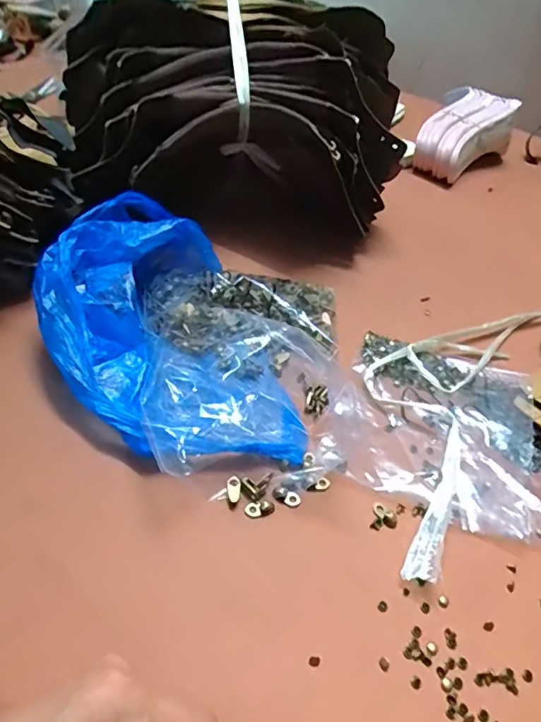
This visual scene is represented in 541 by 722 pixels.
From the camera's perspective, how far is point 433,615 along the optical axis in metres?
0.297

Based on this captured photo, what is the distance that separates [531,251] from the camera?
2.073 feet

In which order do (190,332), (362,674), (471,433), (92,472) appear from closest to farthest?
1. (362,674)
2. (471,433)
3. (190,332)
4. (92,472)

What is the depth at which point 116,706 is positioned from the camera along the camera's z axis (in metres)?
0.196

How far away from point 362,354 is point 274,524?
0.174m

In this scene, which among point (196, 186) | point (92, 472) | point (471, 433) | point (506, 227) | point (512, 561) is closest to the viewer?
point (512, 561)

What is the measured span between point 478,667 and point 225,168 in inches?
19.44

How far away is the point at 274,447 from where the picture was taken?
1.163 feet

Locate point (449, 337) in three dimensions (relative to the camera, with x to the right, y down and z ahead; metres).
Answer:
(0.157, -0.021, 0.458)

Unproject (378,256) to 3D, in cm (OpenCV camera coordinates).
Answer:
(11.5, -11.1, 55.5)

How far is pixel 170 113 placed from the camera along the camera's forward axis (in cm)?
44.2

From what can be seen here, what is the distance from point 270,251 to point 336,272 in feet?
0.794

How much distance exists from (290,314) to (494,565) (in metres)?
0.234

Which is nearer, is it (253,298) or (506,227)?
(253,298)

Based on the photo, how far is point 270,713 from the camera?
0.265 m

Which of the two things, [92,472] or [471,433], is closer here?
[471,433]

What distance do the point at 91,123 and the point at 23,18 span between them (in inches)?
29.39

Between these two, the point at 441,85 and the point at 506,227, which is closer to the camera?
the point at 506,227

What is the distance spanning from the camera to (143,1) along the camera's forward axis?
0.454 m

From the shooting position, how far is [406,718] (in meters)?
0.265

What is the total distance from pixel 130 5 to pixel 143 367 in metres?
0.318

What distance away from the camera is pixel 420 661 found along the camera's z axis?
27.9 cm

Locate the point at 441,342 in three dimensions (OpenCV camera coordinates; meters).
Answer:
(0.147, -0.016, 0.452)
